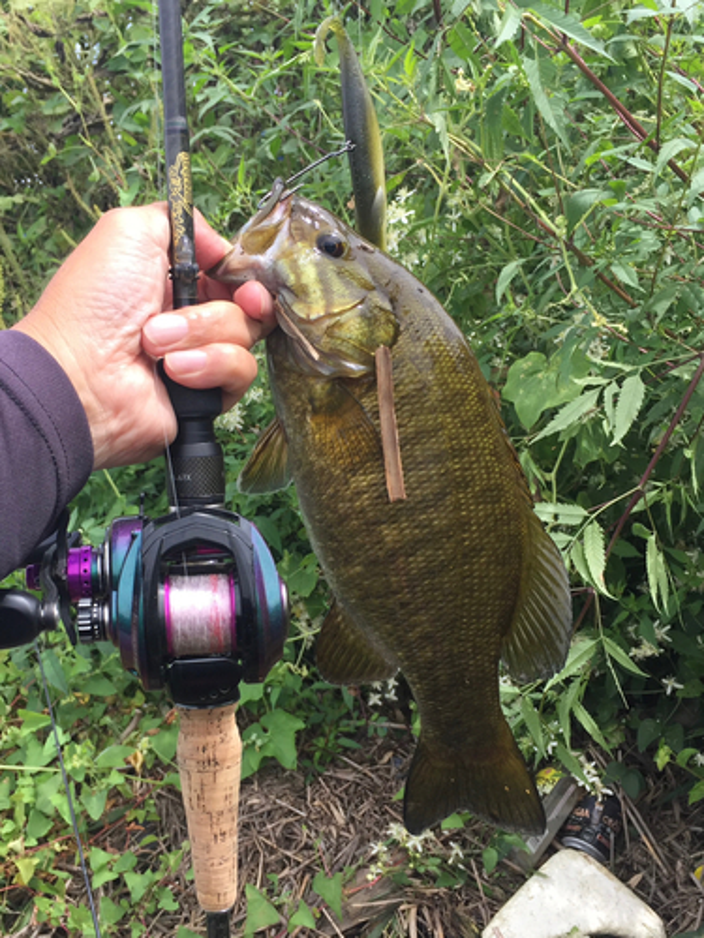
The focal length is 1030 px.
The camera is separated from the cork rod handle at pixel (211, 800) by 409 millimeters.
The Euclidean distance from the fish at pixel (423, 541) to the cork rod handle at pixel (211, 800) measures 137 millimeters.
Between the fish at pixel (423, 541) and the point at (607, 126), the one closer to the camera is the fish at pixel (423, 541).
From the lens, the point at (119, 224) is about 393 millimeters away.
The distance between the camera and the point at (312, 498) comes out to 384 millimeters.
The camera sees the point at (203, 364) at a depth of 374 millimeters.
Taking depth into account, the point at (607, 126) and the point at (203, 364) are 222 millimeters apart.
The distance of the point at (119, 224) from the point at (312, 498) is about 128 millimeters.
